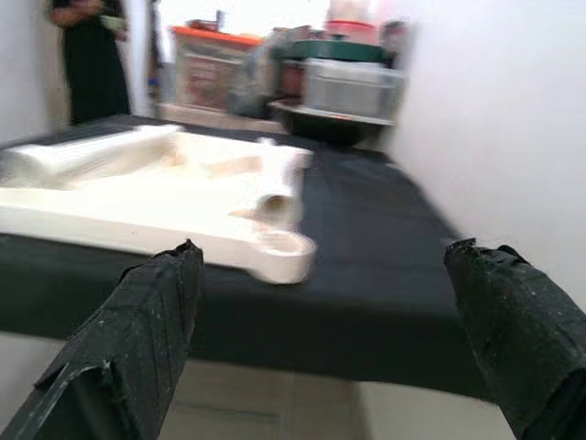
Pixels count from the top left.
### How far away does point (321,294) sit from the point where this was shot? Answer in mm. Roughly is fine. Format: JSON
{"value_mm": 398}

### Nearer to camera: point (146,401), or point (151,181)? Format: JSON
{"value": "point (146,401)"}

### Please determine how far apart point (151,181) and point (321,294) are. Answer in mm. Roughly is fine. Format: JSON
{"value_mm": 359}

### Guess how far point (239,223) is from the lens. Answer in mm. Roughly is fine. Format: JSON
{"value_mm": 459}

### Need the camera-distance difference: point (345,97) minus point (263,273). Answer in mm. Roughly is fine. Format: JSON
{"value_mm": 700}

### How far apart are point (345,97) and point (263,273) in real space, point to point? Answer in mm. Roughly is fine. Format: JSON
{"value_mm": 837}

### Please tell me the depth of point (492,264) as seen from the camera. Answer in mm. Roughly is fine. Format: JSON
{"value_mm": 85}

